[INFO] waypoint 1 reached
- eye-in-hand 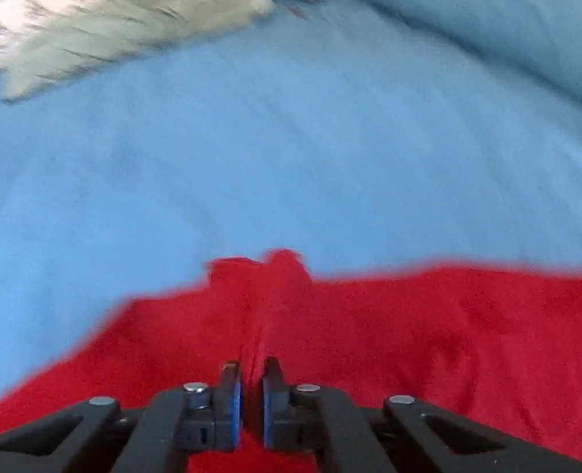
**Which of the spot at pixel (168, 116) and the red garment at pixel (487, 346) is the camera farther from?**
the spot at pixel (168, 116)

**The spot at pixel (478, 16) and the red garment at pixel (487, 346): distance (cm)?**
54.1 cm

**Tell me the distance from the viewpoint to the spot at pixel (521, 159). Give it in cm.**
36.1 cm

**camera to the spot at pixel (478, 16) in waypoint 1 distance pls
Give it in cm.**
53.9 cm

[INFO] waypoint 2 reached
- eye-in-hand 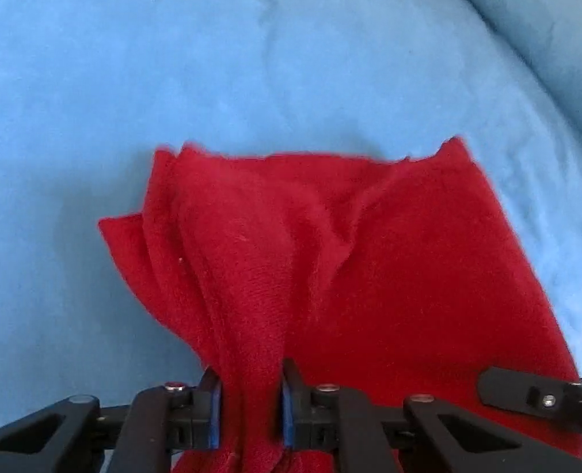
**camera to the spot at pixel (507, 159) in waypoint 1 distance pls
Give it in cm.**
36.4 cm

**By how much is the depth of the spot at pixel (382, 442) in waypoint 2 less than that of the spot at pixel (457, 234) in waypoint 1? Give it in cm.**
21.9 cm

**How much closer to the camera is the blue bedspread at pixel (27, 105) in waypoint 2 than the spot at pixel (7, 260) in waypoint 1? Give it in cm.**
11.1 cm

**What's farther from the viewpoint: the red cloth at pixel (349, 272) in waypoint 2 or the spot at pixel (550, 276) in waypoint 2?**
the spot at pixel (550, 276) in waypoint 2

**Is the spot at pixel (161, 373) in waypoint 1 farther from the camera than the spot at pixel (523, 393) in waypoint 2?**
yes

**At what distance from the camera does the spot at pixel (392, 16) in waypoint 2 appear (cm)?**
52.2 cm

